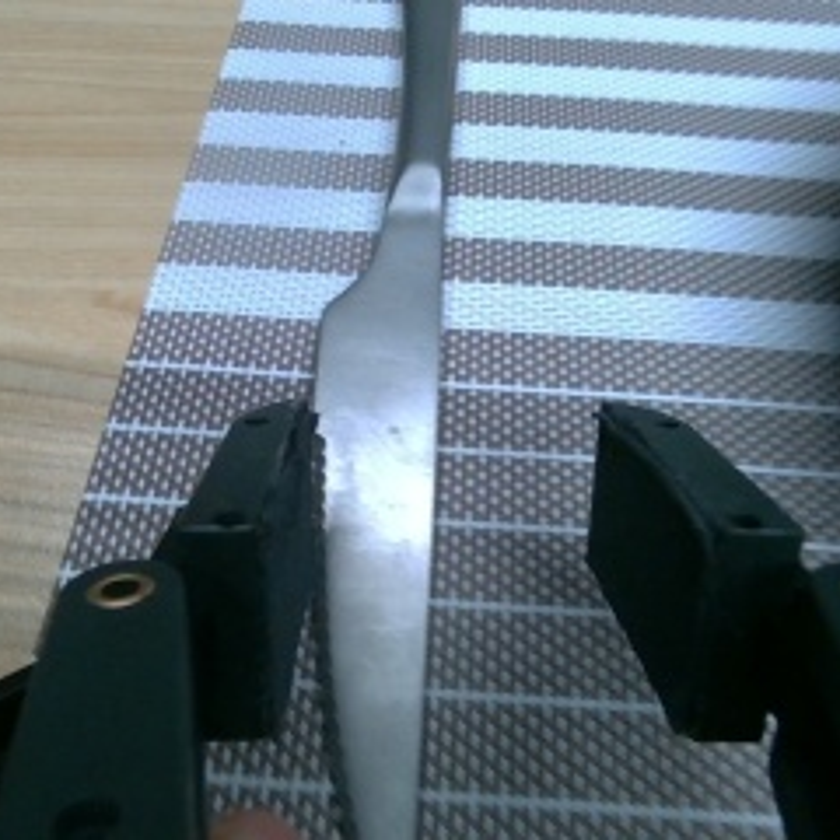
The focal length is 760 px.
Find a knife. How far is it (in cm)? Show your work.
Pixel: (383, 404)
Endpoints: (321, 415), (436, 421)
Size in the image = √((436 − 321)² + (421 − 415)²) = 115 px
Real size ≈ 1.9 cm
Distance from the camera = focal length × real size / size in the image = 760 × 1.9 / 115 = 12.6 cm
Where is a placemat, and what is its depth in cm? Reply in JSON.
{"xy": [691, 225], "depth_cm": 14.9}
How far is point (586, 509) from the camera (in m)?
0.118
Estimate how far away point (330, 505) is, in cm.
11.8
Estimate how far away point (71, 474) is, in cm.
12.1
